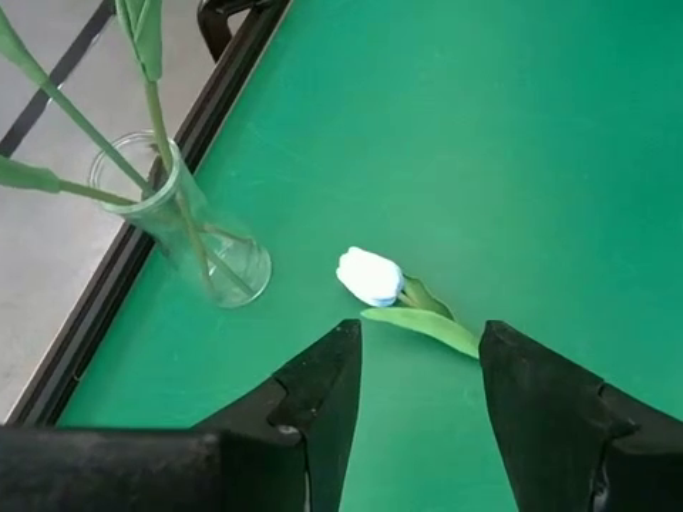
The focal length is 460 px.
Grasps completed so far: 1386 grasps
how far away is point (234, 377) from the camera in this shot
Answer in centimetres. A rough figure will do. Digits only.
34
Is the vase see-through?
Yes, the vase is made of a clear, see-through material.
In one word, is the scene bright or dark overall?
Bright
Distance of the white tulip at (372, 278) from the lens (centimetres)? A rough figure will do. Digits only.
32
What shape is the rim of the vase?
The rim of the vase is round.
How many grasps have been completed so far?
So far, 1386 grasps have been completed.
